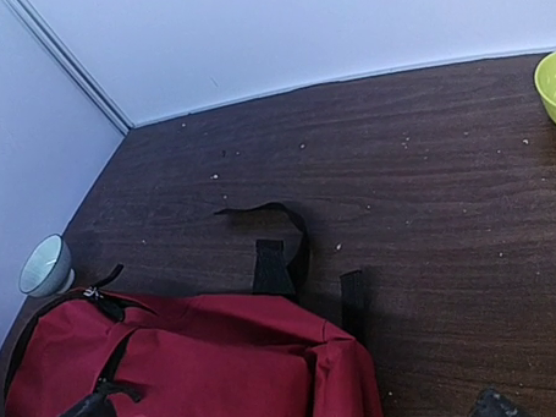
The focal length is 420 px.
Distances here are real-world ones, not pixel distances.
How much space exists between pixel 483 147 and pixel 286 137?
27.2 centimetres

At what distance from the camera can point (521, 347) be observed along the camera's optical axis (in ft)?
0.86

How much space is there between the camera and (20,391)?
37.4 cm

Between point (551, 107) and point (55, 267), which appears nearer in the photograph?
point (551, 107)

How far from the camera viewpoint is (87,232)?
27.24 inches

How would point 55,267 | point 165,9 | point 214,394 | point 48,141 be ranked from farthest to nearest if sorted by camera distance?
point 48,141 → point 165,9 → point 55,267 → point 214,394

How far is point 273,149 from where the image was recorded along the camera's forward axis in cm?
57.1

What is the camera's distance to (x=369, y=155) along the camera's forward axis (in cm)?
47.3

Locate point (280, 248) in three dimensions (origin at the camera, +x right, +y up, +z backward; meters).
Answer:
(0.002, -0.037, -0.380)

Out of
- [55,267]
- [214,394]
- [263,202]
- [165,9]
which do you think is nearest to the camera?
[214,394]

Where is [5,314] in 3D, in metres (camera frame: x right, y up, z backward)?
(-0.536, -0.211, -0.677)

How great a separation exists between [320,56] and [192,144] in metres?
0.26

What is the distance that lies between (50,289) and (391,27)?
2.096 feet

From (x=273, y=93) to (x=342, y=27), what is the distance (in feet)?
0.56

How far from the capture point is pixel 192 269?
49.5 cm

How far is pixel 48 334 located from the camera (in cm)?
40.5

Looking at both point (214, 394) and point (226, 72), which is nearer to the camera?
point (214, 394)

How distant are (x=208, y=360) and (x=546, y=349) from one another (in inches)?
9.83

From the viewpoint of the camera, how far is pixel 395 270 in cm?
36.3

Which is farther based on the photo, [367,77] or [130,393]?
[367,77]

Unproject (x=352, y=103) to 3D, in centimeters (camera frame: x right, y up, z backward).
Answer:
(10.3, 14.5, -55.3)

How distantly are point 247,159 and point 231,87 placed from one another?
206 millimetres

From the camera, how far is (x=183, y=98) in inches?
31.15
